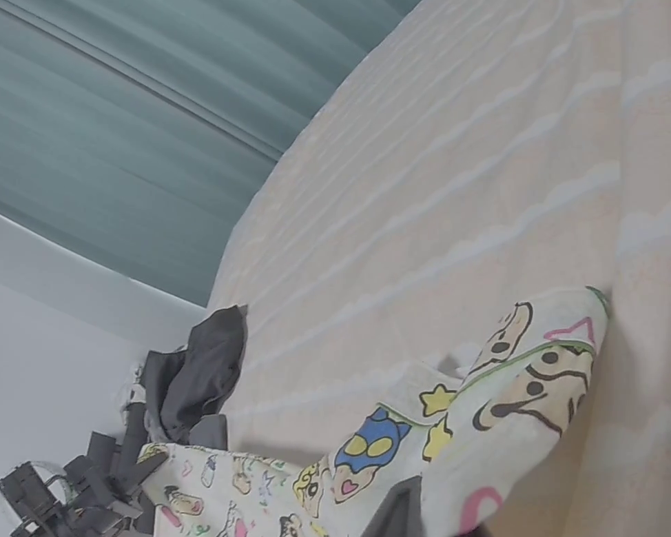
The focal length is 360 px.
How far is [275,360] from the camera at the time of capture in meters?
0.486

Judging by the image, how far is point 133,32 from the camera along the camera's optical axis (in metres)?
1.233

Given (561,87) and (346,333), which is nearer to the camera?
(561,87)

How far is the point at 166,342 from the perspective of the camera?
2.515 meters

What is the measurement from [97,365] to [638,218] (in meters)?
2.919

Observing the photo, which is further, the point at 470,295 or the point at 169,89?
the point at 169,89

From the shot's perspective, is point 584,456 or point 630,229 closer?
point 584,456

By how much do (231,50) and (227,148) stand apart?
1.523ft

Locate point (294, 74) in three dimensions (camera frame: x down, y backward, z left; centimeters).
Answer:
(-75.5, -133.4, 18.2)

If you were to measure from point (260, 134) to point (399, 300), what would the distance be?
4.887 ft

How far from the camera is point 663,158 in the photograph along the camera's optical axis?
0.122 meters

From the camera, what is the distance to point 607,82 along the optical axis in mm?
174

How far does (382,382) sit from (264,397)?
0.259m

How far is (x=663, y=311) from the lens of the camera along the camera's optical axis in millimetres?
98

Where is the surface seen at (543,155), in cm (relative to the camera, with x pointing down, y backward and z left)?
(-7.9, -20.8, -13.6)

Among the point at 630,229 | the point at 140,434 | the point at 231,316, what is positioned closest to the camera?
the point at 630,229

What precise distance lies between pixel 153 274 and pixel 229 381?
7.242ft

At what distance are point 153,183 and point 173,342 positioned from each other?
1196 mm

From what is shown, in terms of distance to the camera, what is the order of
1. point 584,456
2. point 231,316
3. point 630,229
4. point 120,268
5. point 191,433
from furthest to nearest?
point 120,268, point 231,316, point 191,433, point 630,229, point 584,456

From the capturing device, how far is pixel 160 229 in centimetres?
214.6

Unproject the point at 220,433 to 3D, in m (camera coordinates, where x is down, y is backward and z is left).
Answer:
(0.260, -0.543, 0.193)

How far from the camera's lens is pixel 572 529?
0.296 ft

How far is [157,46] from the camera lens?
50.43 inches
